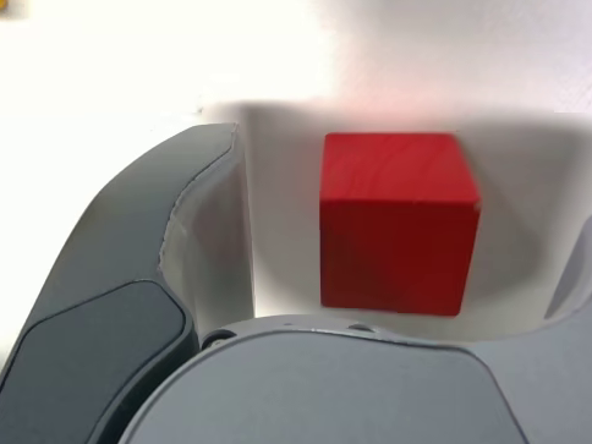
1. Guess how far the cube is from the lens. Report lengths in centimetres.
12.4 cm from the camera.
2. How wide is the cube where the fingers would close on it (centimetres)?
Something like 3.9 cm.
